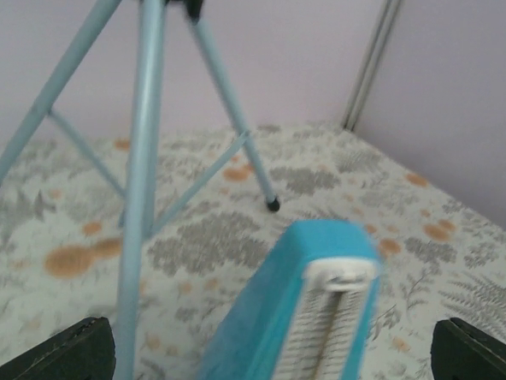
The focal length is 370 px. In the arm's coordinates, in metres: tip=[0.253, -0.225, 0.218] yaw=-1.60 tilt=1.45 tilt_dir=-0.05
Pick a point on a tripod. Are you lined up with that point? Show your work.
Tripod: pixel (138, 222)
Spot straight below the gripper: below the picture
Error right in the picture ≈ -0.073 m
Error up in the picture ≈ 0.133 m
Picture right, in the arm's axes = (cos(yaw), sin(yaw)) = (cos(-1.60), sin(-1.60)) = (-0.029, -1.000)
Picture up, in the arm's axes = (-sin(yaw), cos(yaw)) = (1.000, -0.029)
Move = error right · picture right + error up · picture up = -0.073 · (-0.029, -1.000) + 0.133 · (1.000, -0.029) = (0.135, 0.069) m
Goal = tip + move = (0.253, -0.225) + (0.135, 0.069) = (0.388, -0.156) m
Distance to move = √(0.135² + 0.069²) = 0.152 m
Lined up (within 0.02 m)? 0.152 ≥ 0.02, so no
